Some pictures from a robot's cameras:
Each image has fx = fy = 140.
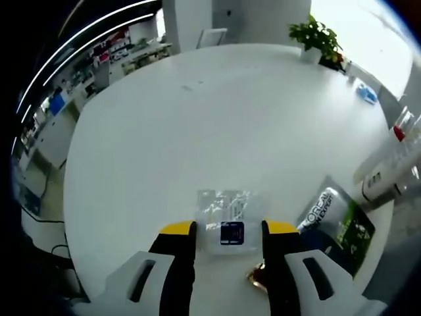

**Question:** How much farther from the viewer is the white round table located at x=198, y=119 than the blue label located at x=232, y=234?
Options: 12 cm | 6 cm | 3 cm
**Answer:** 12 cm

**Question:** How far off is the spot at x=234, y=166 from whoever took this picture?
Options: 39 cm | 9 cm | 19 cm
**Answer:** 19 cm

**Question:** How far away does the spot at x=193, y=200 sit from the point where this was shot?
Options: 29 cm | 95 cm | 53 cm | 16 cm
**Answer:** 16 cm

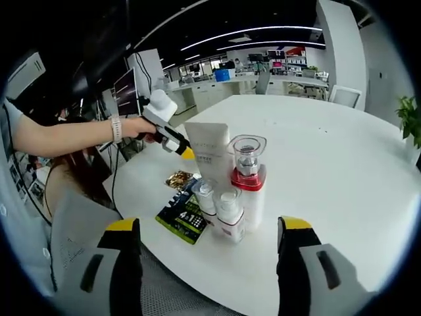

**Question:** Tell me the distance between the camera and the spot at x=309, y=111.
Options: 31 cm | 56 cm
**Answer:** 56 cm

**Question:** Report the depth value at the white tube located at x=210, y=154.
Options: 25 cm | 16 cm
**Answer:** 16 cm

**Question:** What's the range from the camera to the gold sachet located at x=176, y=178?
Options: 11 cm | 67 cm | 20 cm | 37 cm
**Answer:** 37 cm

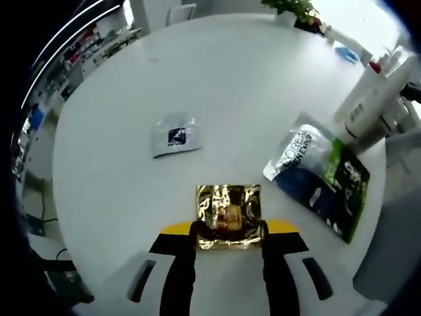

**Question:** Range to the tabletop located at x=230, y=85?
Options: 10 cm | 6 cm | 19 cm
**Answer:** 19 cm

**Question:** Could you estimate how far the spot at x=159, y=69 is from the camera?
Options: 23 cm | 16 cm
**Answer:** 23 cm

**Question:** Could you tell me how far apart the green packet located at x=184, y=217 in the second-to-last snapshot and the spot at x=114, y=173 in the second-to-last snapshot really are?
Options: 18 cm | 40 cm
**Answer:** 40 cm

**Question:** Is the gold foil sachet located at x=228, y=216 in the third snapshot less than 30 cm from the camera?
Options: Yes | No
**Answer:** Yes

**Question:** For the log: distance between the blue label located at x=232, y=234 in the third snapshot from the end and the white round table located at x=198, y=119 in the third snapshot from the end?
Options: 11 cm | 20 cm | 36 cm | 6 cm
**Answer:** 20 cm

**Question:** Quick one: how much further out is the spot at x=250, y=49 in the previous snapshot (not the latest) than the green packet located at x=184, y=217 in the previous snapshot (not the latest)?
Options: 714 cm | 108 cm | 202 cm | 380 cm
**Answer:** 380 cm

